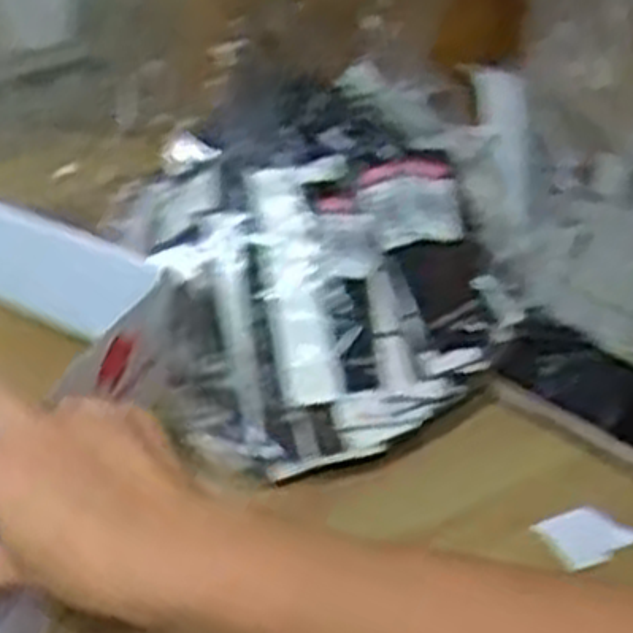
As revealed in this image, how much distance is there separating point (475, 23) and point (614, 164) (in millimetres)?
125

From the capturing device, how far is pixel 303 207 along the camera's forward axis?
0.63 metres

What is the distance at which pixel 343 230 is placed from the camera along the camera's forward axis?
0.63 m

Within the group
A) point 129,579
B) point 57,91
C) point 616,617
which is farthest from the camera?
point 57,91

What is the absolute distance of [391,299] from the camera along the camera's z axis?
0.63m

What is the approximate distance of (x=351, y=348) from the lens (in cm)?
61.6

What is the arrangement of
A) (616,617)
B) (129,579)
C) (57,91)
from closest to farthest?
(616,617)
(129,579)
(57,91)

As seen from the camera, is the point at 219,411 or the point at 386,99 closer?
the point at 219,411

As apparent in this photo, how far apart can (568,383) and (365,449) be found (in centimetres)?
16.6

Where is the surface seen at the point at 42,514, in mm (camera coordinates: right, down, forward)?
(-90, 65, 404)

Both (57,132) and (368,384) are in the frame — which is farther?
(57,132)

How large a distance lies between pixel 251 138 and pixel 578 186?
21.6 cm

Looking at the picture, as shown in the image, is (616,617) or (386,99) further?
(386,99)

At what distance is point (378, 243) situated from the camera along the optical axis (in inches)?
25.19

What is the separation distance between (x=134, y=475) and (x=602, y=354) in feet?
1.29

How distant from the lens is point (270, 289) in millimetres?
629

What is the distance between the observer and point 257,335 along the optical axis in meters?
0.60

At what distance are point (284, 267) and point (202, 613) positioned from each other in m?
0.27

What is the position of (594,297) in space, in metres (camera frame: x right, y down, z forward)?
(0.157, -0.010, 0.724)

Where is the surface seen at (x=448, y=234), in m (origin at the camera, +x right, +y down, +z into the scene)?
(0.068, -0.042, 0.663)

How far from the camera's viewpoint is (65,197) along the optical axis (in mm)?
699

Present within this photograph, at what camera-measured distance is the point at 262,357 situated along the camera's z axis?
0.61 metres

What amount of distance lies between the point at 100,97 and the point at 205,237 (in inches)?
4.28
